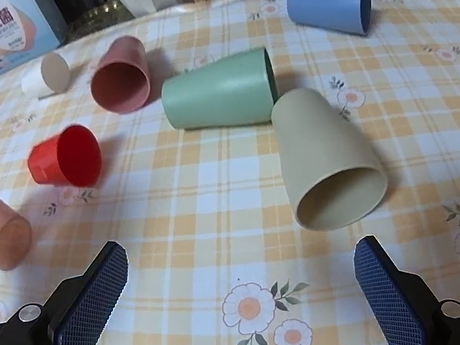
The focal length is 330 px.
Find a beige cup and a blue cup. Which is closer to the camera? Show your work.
Beige cup: pixel (311, 127), depth ~ 22.9 cm
Blue cup: pixel (340, 6), depth ~ 35.2 cm
Compare the depths: 22.9 < 35.2
Answer: beige cup
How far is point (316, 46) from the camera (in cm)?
38.5
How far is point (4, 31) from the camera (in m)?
0.57
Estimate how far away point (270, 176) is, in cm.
28.3
